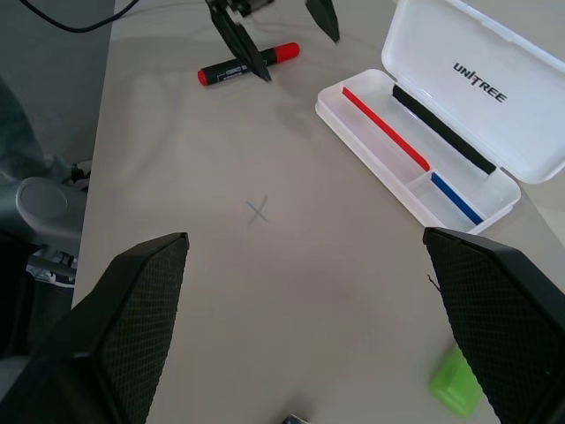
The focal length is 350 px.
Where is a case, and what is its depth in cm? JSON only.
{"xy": [442, 133], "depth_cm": 35.2}
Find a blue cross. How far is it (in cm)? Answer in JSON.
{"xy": [259, 212], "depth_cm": 32.0}
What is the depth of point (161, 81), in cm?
39.9
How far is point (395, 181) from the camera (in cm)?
30.9
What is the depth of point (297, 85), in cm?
40.1
